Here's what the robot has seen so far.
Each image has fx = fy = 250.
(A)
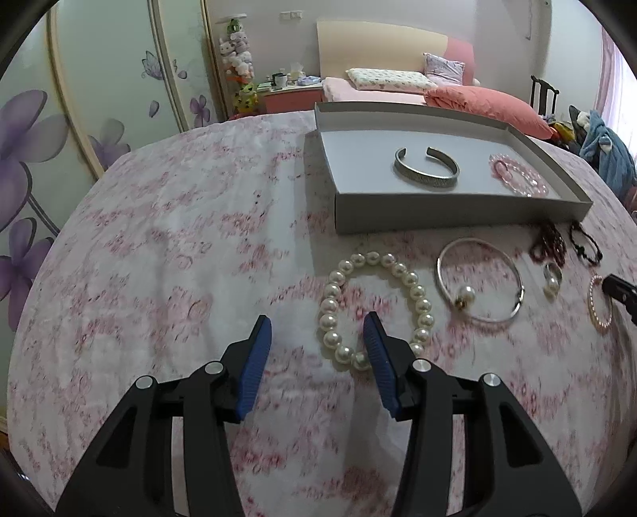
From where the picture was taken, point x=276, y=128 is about 0.301 m away.
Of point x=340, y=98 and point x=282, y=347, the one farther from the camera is point x=340, y=98.
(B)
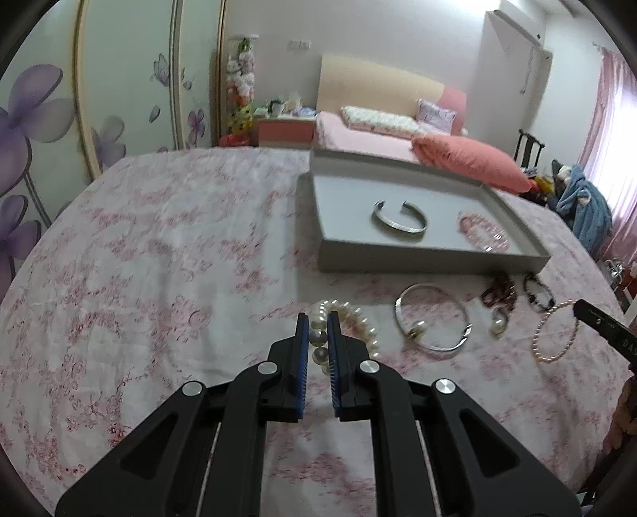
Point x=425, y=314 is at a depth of 0.186 m.
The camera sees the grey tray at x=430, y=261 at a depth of 0.204 m.
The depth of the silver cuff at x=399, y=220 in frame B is 0.278 m.
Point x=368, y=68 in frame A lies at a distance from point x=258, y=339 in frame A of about 2.274 m.
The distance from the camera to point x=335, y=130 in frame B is 1.548 m.
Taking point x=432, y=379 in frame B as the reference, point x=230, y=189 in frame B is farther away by 0.144 m.
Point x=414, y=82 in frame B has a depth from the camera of 1.692 m.
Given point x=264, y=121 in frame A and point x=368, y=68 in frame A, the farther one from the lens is point x=368, y=68 in frame A.
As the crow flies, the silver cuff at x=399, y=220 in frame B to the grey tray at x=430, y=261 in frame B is 0.089 m.
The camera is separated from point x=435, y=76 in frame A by 1.480 m.
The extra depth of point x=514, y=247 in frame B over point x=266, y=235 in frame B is 0.050 m.
